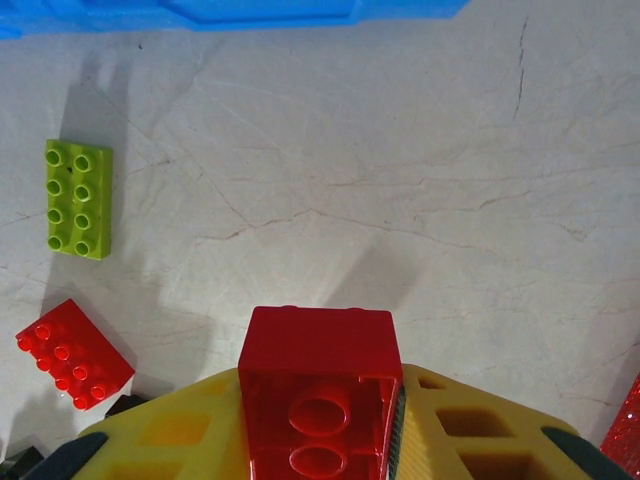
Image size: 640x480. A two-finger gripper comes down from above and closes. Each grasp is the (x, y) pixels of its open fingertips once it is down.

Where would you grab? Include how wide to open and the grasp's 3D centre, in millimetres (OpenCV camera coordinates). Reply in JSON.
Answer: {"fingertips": [[37, 191], [127, 208]], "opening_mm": 54, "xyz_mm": [-132, -24, 222]}

